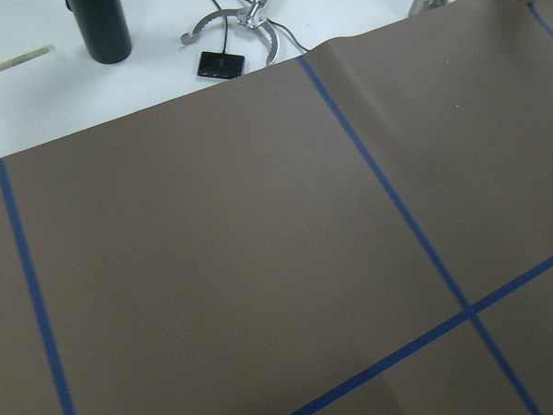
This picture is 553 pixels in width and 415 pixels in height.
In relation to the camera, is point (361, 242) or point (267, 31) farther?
point (267, 31)

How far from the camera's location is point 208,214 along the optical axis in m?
0.499

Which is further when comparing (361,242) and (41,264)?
(361,242)

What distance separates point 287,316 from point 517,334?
0.899 feet

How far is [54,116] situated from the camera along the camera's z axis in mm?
626

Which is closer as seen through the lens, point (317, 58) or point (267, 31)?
point (317, 58)

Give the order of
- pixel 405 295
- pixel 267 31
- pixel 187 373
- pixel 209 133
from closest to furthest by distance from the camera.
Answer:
pixel 187 373, pixel 405 295, pixel 209 133, pixel 267 31

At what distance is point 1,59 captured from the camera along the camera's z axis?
65.2cm

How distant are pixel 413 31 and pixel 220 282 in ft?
1.697

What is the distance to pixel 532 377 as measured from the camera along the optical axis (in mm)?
478

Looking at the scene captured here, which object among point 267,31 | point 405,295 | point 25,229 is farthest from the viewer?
point 267,31

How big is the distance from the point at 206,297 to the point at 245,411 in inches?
4.68

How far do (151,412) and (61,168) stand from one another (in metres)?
0.285

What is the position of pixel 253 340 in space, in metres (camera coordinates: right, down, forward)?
(-0.024, 0.138, 0.445)

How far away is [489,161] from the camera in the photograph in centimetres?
60.9

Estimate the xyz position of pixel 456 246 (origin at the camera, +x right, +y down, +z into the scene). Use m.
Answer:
(0.226, 0.049, 0.538)

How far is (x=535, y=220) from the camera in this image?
576mm

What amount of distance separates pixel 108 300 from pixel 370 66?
48.7 centimetres

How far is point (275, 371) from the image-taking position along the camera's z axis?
435 millimetres

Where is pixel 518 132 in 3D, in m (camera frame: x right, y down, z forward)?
(0.364, -0.112, 0.644)

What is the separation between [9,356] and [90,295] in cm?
8.6

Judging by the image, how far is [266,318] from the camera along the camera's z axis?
45.7 cm

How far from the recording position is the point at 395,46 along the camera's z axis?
2.225ft
